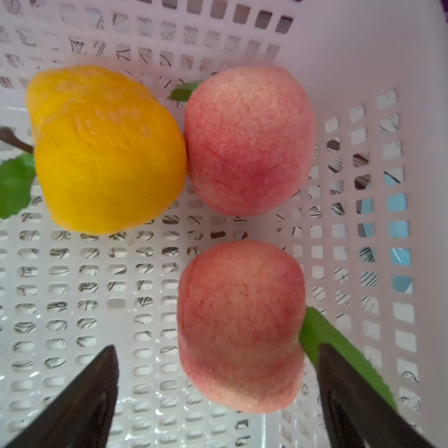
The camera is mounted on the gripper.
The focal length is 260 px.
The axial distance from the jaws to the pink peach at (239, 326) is 1 centimetre.
